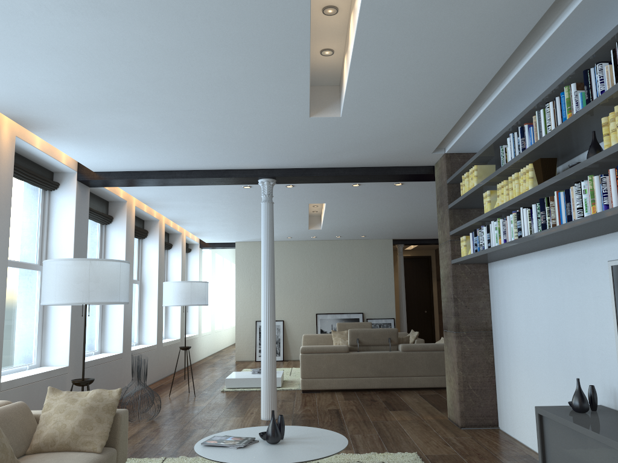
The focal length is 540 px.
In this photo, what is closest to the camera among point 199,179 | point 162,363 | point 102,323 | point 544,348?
point 544,348

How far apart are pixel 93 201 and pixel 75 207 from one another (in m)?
1.28

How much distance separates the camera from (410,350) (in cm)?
826

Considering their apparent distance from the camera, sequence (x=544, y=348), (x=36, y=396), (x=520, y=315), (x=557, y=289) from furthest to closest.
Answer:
(x=36, y=396)
(x=520, y=315)
(x=544, y=348)
(x=557, y=289)

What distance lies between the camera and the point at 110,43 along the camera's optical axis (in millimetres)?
3425

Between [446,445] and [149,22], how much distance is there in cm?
432

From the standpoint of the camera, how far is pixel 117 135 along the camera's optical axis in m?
5.22

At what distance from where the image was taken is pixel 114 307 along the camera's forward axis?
26.7 feet

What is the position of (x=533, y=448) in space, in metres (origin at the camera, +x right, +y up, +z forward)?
(2.00, -1.93, 4.77)

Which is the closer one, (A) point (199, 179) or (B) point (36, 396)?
(B) point (36, 396)

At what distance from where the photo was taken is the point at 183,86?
162 inches

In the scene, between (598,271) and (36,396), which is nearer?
(598,271)

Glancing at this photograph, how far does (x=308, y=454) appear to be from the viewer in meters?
3.28

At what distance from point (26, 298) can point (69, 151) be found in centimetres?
174

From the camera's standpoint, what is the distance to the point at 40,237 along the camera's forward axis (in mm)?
6349

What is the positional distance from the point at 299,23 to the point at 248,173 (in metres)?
3.45

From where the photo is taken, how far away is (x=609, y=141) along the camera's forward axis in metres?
2.95

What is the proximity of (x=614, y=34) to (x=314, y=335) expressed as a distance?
32.2 feet

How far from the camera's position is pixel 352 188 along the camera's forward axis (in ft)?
25.6

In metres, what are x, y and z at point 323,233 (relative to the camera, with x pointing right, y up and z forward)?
(0.34, -0.03, 12.38)

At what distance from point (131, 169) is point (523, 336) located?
474cm

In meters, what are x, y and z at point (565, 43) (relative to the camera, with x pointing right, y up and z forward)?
(1.69, 1.24, 3.53)

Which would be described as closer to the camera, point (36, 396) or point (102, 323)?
point (36, 396)
